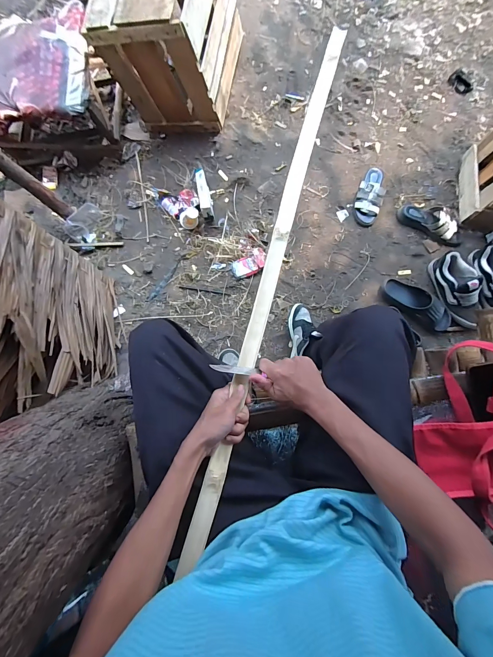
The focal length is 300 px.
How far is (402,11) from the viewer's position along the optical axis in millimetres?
1335

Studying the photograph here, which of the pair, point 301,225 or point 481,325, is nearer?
point 481,325

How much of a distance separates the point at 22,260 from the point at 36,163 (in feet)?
2.664

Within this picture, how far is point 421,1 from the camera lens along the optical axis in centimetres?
134.3

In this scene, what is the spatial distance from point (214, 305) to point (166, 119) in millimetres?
814

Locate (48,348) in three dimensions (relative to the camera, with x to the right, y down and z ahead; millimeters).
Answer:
(-537, 53, 816)

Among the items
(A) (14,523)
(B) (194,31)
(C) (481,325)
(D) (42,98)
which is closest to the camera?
(A) (14,523)

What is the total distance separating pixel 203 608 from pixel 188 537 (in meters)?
0.119

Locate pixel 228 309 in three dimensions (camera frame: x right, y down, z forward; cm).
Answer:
(-6.7, -6.9, 110.3)

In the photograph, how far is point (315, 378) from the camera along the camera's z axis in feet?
1.644

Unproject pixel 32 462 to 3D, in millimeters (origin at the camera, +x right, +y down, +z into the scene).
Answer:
(-300, 188, 423)

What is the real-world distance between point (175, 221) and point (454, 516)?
1.183m

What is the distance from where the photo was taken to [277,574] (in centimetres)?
37.5

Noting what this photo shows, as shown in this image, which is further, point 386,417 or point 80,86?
point 80,86

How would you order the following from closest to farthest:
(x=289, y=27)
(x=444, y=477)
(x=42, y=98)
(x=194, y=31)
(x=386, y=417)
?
(x=386, y=417) → (x=444, y=477) → (x=194, y=31) → (x=42, y=98) → (x=289, y=27)

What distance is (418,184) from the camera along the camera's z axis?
3.957 ft

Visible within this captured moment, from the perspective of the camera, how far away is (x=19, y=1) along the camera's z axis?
1444mm

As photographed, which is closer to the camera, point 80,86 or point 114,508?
point 114,508

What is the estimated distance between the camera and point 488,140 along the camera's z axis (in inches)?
43.50

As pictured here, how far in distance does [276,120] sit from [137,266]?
33.22 inches

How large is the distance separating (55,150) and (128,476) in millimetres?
1436

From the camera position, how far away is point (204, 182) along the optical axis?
44.26 inches

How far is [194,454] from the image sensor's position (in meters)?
0.439
